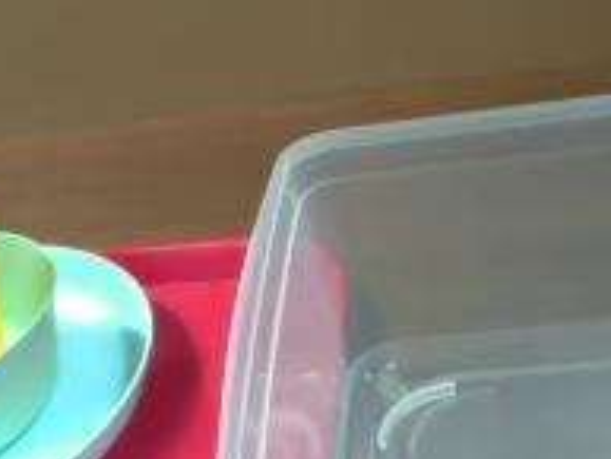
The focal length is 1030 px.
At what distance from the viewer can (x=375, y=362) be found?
388mm

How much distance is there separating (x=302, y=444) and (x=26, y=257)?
0.170 metres

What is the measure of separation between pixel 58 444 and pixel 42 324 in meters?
0.044

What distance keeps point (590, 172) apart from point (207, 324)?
0.576ft

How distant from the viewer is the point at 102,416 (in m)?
0.384

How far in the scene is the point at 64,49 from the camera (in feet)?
2.062

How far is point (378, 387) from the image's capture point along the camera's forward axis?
1.250ft

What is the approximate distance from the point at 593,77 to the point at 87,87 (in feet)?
1.007

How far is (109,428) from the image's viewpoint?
363 millimetres

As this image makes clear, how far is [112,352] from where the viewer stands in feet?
1.357

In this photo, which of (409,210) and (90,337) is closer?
(409,210)

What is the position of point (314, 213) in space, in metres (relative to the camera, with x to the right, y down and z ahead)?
(0.003, -0.006, 0.339)

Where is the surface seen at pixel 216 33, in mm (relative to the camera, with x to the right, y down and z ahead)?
(-54, -119, 615)

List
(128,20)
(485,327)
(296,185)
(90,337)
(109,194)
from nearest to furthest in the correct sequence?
(296,185) < (485,327) < (90,337) < (109,194) < (128,20)

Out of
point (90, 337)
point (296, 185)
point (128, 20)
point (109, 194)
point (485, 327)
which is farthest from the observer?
point (128, 20)

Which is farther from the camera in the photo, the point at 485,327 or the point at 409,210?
the point at 485,327

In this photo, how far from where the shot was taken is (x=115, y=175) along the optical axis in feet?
1.910

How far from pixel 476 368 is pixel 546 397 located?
28 mm

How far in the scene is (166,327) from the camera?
1.454 ft

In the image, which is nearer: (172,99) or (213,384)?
(213,384)

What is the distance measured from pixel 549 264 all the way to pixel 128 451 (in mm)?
165

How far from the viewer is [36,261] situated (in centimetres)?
39.8

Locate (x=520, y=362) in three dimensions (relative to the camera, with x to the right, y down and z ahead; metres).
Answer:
(0.077, 0.047, 0.381)
